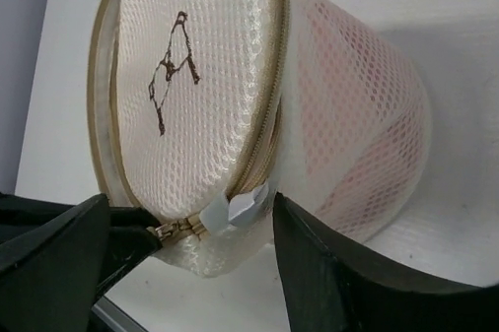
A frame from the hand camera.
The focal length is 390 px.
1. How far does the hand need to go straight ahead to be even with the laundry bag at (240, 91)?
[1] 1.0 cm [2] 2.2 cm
[2] 2.2 cm
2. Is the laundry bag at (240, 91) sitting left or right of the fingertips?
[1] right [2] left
[1] right
